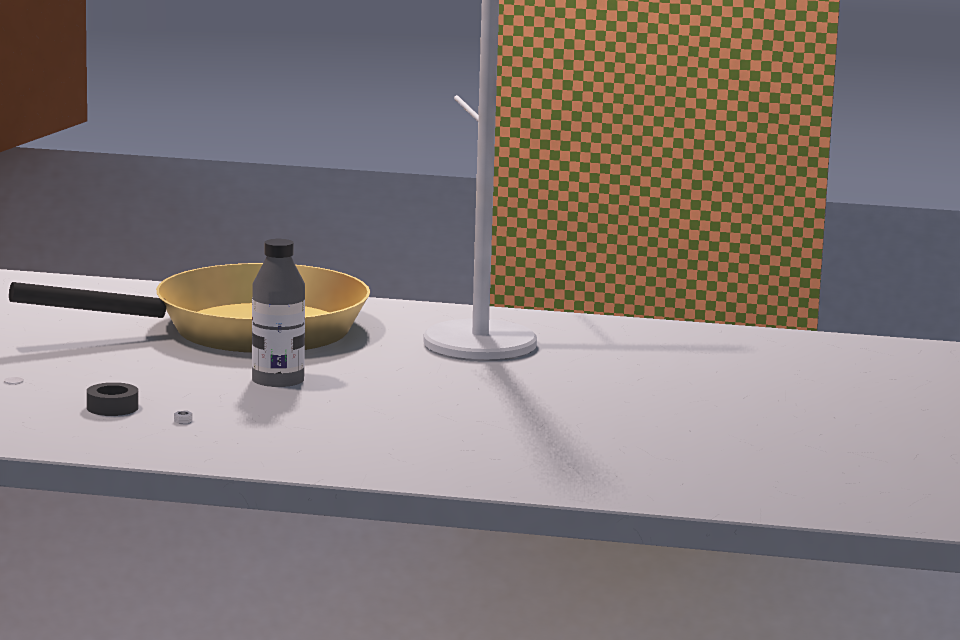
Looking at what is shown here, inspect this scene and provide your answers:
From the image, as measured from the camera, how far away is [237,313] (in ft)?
9.513

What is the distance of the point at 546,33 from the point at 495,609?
3.553ft

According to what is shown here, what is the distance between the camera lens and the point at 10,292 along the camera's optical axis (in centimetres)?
273.6

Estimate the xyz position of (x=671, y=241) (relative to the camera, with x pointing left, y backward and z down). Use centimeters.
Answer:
(-35.1, -463.0, -14.4)

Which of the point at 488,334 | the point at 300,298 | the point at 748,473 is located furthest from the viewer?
the point at 488,334

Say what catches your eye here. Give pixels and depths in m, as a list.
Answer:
- bottle [278, 318]: 2.628 m

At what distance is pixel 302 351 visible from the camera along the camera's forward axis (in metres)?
2.657

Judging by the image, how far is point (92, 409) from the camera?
100.19 inches

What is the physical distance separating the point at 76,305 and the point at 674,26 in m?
2.002

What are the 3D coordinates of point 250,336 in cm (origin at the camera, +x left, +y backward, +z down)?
(24.9, -274.9, 1.8)

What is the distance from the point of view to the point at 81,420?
8.279 ft

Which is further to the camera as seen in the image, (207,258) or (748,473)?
(207,258)

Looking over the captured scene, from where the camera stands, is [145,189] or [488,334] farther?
[145,189]

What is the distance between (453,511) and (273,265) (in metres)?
0.414

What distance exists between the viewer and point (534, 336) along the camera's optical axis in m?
2.810

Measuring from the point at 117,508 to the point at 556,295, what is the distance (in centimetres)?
89.4

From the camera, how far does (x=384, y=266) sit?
6244 millimetres

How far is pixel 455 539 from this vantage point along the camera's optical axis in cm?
444.6
